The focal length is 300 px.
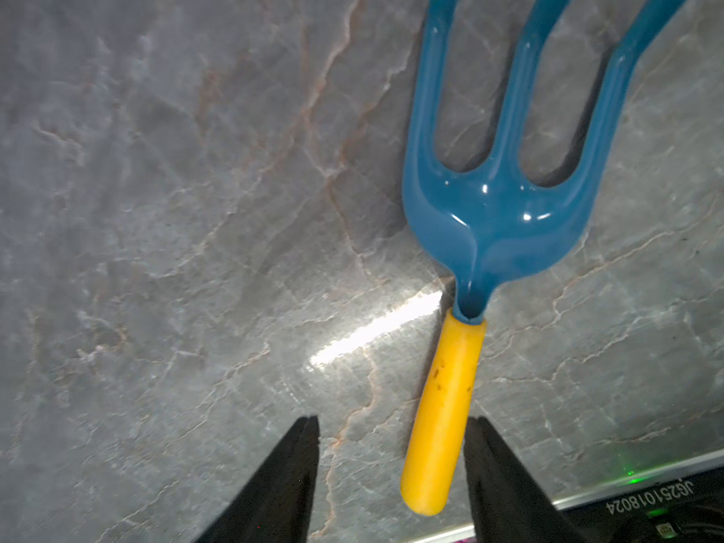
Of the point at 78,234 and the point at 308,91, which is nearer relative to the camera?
the point at 308,91

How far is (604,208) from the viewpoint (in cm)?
11.2

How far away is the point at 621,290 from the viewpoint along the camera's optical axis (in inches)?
4.78

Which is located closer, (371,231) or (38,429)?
(371,231)

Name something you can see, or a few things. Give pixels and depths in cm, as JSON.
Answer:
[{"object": "handle", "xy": [445, 413], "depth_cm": 13.0}]

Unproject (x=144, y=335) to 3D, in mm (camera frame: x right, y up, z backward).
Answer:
(-114, -31, -173)

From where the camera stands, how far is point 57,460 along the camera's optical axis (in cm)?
22.4

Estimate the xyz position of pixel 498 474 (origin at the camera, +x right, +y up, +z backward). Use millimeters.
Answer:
(32, -44, -69)

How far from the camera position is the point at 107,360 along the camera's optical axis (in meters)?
0.184

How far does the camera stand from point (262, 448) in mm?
189

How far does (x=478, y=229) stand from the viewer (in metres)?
0.114

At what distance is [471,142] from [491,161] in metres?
0.011

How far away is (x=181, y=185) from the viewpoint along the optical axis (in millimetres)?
139

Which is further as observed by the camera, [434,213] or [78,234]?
[78,234]

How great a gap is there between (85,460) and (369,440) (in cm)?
19.3

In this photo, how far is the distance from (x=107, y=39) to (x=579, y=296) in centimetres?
21.4

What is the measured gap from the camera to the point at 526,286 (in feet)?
0.420

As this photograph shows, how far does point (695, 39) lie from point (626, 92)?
24 mm
